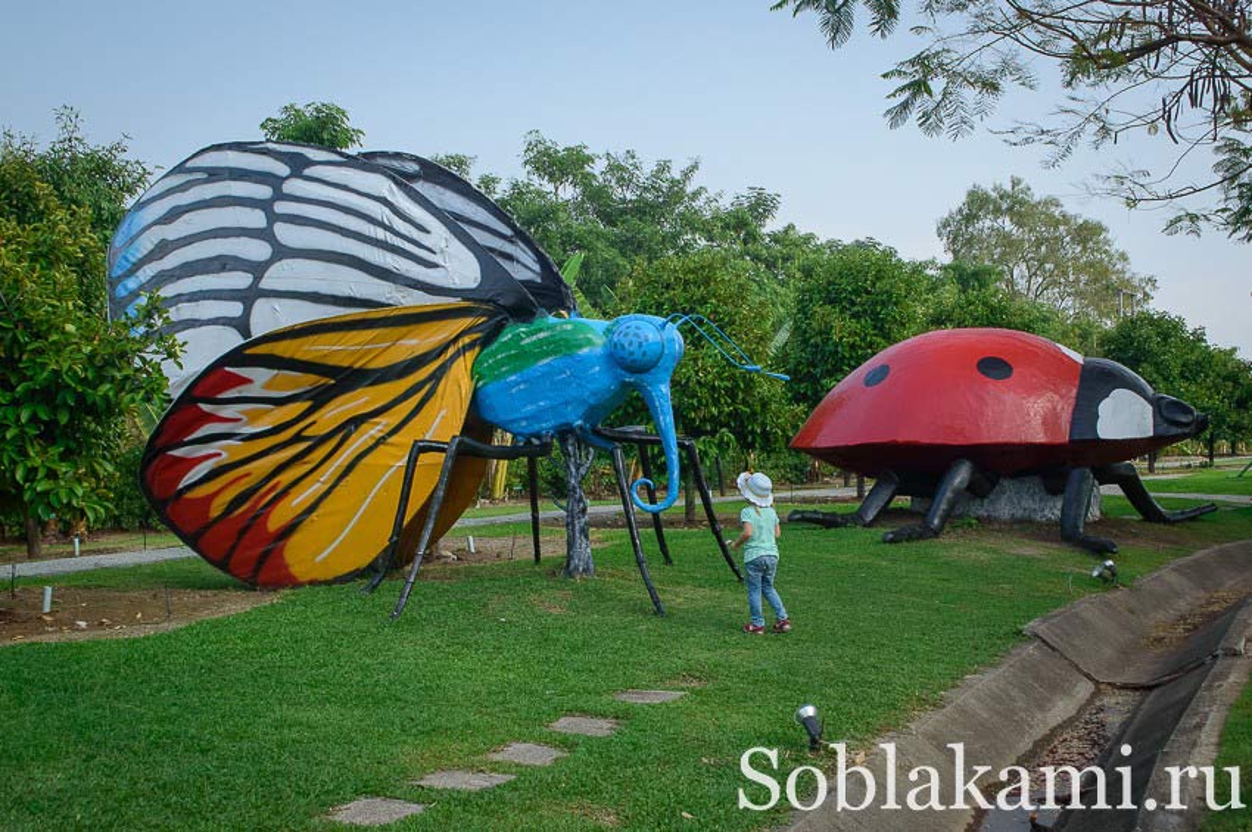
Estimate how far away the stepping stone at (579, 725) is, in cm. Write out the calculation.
Edges: (552, 723), (614, 729)
Real size ≈ 34.0 cm
Size in pixels = sqrt((614 - 552)^2 + (729 - 723)^2) = 62 px
Focal length ≈ 1070 px
Depth = focal length * real size / size in pixels = 1070 * 34.0 / 62 = 586.8 cm
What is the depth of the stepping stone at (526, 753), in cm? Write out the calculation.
Edges: (493, 753), (561, 757)
Real size ≈ 33.4 cm
Size in pixels = sqrt((561 - 493)^2 + (757 - 753)^2) = 68 px
Depth = focal length * real size / size in pixels = 1070 * 33.4 / 68 = 525.6 cm
